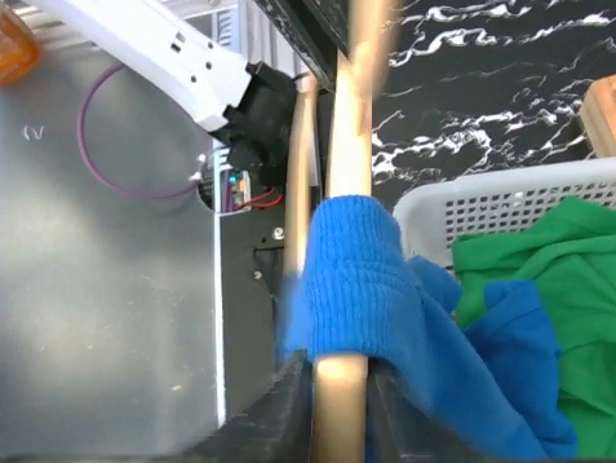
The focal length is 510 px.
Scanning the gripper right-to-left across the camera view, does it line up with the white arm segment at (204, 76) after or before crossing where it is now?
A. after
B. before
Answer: A. after
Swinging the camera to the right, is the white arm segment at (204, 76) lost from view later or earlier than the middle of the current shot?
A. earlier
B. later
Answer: A. earlier
